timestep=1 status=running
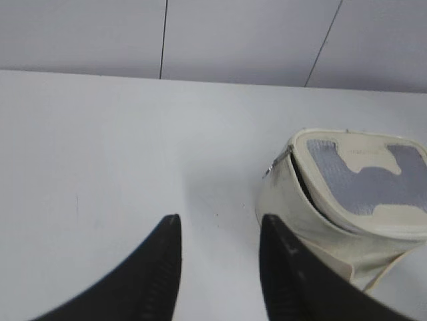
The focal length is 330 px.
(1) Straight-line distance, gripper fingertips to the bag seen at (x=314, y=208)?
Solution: 0.246 m, roughly.
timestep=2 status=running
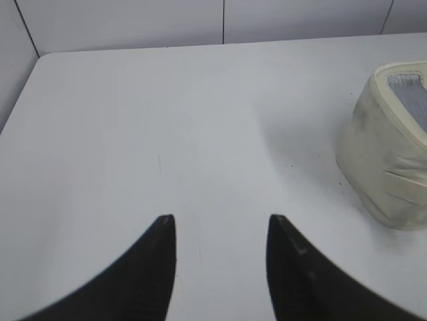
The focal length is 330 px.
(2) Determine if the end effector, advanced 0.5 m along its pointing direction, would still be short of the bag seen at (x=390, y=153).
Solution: no
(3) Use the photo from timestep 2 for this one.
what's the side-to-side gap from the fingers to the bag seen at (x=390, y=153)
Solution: Should be 0.175 m to the right.
